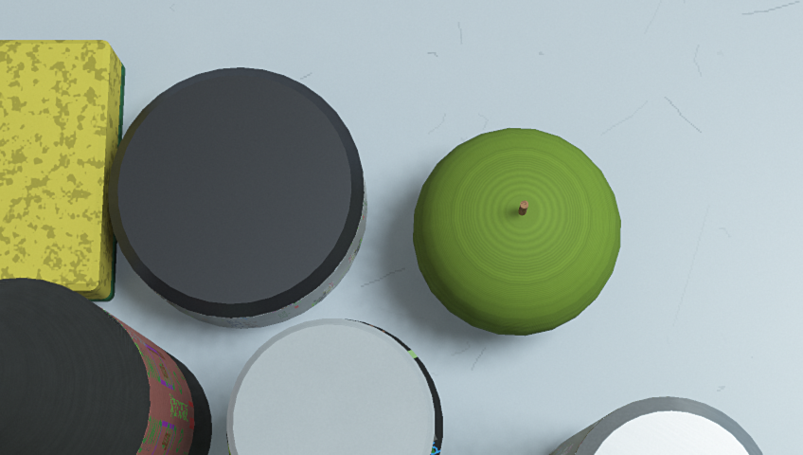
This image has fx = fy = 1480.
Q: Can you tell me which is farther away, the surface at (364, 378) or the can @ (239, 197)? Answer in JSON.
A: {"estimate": "can @ (239, 197)"}
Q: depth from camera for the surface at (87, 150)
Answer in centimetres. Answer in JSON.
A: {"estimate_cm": 49.4}
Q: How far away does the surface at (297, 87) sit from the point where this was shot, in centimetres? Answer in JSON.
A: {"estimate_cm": 49.3}
